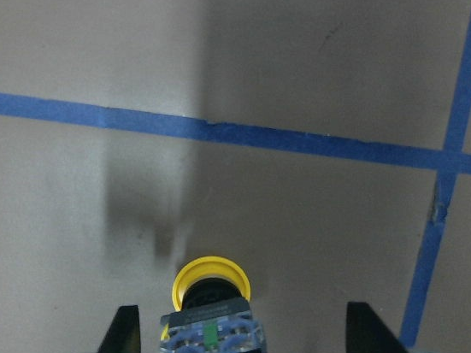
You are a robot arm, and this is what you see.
Question: can u tell if the yellow cap is left or right of gripper
Answer in JSON.
Answer: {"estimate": "left"}

Question: How far does the arm still need to advance before the fingertips are even with the yellow cap (centimeters)? Answer in JSON.
Answer: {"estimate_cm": 3.3}

